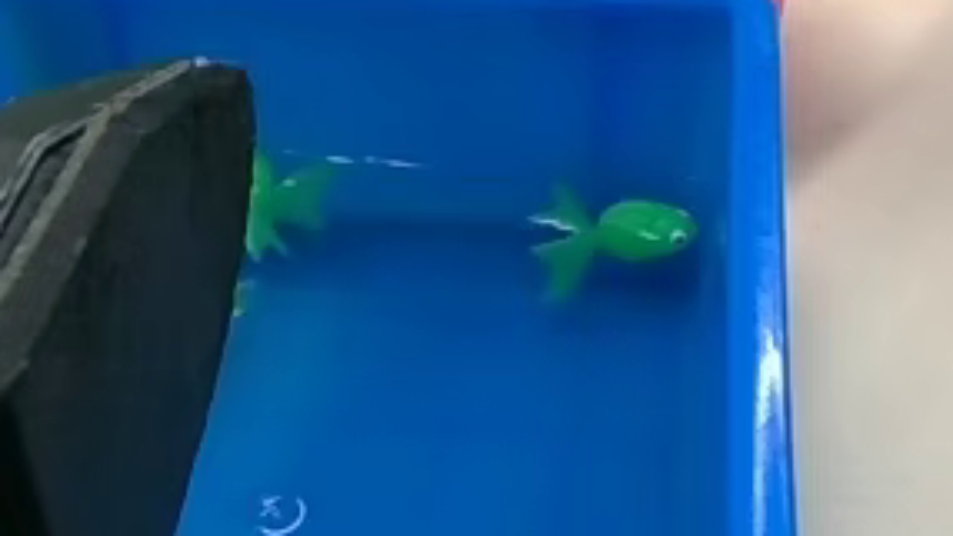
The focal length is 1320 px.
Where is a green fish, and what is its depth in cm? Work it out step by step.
Pixel: (638, 228)
Endpoints: (535, 253), (662, 203)
Size in pixels = sqrt((662 - 535)**2 + (253 - 203)**2) = 136 px
True size ~ 3.4 cm
Distance from the camera = focal length * true size / size in pixels = 1320 * 3.4 / 136 = 33.0 cm
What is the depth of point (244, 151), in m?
0.097
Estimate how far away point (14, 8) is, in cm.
31.4
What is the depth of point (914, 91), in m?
0.409
